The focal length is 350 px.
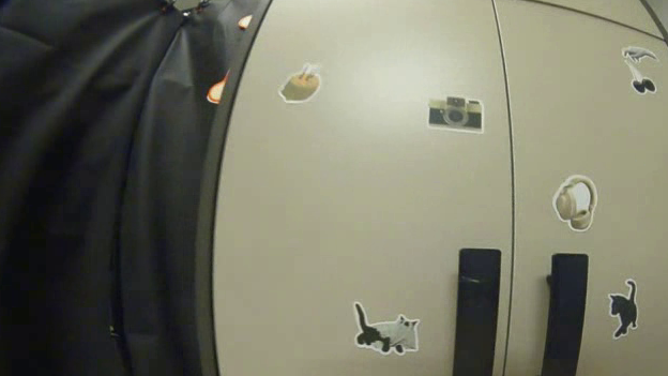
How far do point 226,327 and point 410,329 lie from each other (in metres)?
0.153

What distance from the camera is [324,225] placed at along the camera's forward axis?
10.35 inches

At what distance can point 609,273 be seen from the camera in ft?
0.703

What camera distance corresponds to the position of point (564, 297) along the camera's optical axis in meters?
0.201

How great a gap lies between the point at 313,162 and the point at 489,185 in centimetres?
14.3

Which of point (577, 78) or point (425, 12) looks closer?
point (577, 78)

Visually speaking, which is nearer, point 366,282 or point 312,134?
point 366,282

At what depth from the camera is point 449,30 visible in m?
0.297

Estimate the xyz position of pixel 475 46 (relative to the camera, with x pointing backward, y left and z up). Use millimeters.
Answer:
(-288, -126, 163)

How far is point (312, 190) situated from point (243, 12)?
0.796 metres

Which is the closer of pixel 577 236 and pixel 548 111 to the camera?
pixel 577 236

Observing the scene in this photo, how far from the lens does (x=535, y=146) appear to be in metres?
0.254

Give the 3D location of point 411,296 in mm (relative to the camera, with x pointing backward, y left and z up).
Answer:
(-239, -57, -91)

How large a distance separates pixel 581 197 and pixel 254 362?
0.322 metres

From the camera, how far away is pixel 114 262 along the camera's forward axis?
1.983 feet

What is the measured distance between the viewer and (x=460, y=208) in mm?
250

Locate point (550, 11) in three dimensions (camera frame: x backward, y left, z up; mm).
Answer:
(-297, -231, 258)

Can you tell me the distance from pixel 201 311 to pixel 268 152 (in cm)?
16.1

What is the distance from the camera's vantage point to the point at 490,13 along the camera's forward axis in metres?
0.300

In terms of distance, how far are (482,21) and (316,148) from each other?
22.9cm

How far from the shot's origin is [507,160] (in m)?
0.254
